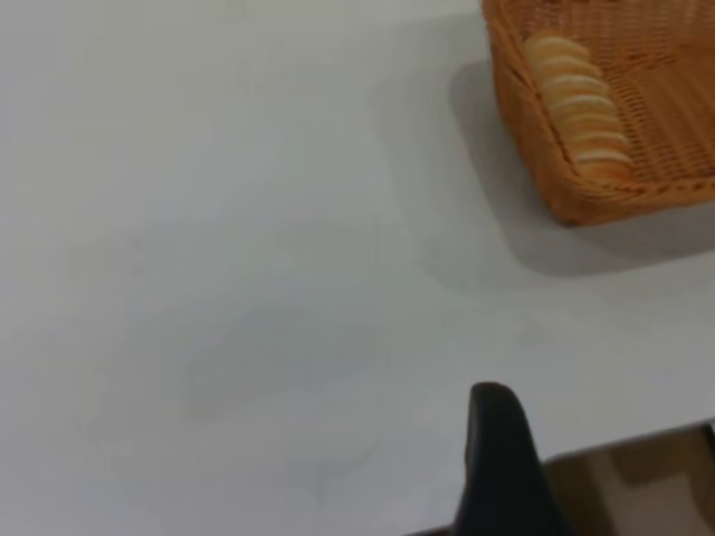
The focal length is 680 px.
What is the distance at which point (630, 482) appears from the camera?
0.404 meters

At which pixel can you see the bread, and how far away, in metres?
(580, 106), 0.473 metres

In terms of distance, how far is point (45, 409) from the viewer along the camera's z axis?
0.415 m

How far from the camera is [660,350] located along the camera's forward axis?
1.493 ft

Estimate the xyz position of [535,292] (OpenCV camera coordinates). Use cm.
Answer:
(11.8, 1.1, 47.3)

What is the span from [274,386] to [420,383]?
9.3 cm

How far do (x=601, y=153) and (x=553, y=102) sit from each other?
49 millimetres

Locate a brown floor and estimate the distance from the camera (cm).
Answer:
(626, 481), 40.4 cm

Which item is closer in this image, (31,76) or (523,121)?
(523,121)

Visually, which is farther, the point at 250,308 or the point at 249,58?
the point at 249,58

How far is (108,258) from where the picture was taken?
1.525 ft

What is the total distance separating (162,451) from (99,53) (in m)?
0.328

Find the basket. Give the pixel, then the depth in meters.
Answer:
(525,146), 0.485 meters

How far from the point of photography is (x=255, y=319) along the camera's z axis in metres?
0.450

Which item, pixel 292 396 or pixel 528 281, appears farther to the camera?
pixel 528 281

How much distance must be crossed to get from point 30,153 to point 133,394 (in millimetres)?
206

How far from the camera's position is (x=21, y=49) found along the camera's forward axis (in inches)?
21.46

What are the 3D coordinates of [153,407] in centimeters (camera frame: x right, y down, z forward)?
(-12.9, 8.0, 41.9)

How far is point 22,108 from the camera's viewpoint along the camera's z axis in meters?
0.518

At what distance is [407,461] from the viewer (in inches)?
16.18
